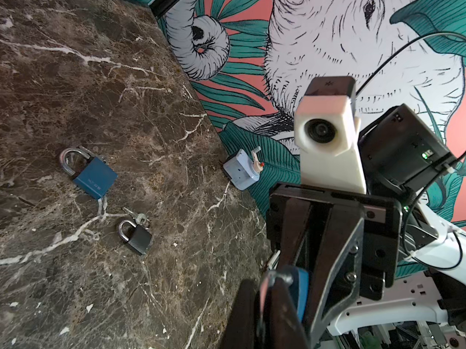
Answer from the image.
Q1. Where does the dark blue padlock at (97, 176) sit laterally compared with the fingertips?
[a] 0.219 m to the left
[b] 0.219 m to the right
A1. a

Q2. how far forward along the approach axis is the dark blue padlock at (97, 176) relative to the finger tips
[a] 0.107 m
[b] 0.335 m
[c] 0.229 m
[d] 0.156 m
A2. c

